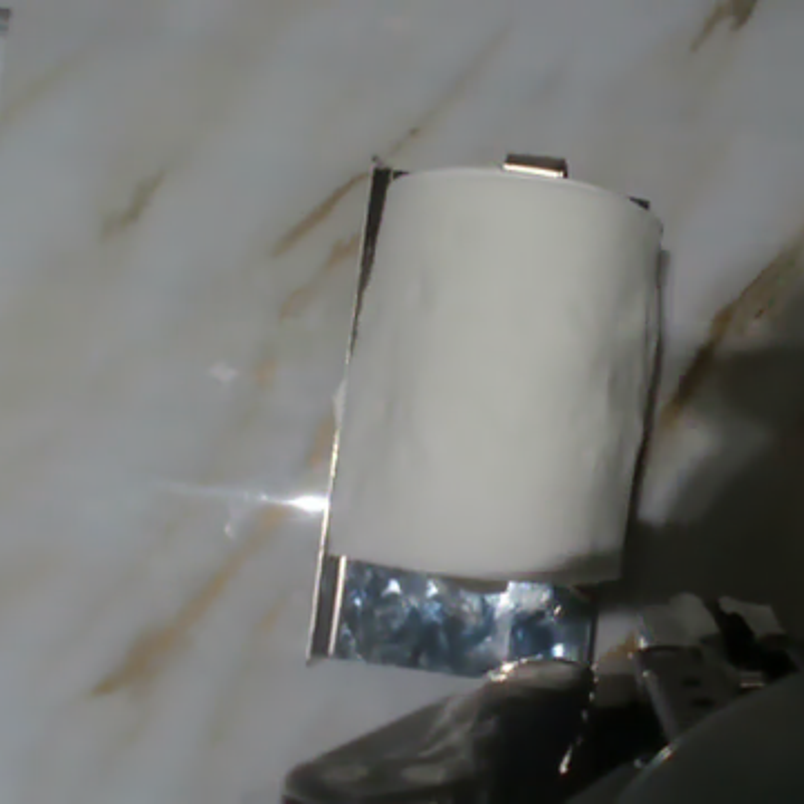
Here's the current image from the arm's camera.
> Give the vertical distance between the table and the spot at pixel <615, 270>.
about 10.2 cm
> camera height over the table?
about 37.4 cm
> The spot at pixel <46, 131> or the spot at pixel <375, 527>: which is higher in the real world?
the spot at pixel <375, 527>
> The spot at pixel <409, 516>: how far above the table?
about 10.9 cm
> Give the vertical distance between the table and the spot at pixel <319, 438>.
about 0.0 cm
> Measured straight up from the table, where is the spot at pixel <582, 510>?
about 10.4 cm
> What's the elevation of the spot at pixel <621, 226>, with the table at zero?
about 10.2 cm
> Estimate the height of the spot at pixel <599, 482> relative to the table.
about 10.0 cm
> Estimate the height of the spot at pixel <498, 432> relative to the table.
about 11.3 cm
